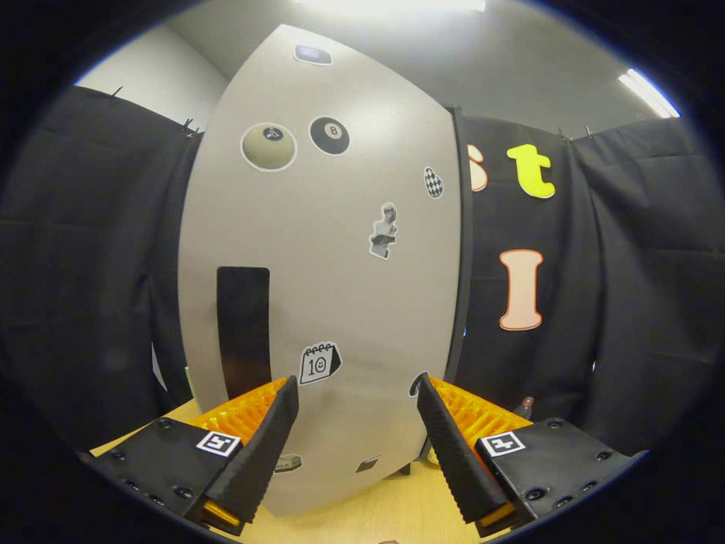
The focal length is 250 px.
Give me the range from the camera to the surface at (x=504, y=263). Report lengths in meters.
0.763m
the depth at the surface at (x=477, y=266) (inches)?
30.7in
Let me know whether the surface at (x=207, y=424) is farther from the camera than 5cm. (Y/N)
Y
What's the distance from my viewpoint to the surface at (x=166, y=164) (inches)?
30.2in
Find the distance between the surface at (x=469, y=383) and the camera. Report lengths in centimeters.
76.3cm
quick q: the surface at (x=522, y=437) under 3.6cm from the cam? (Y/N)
N
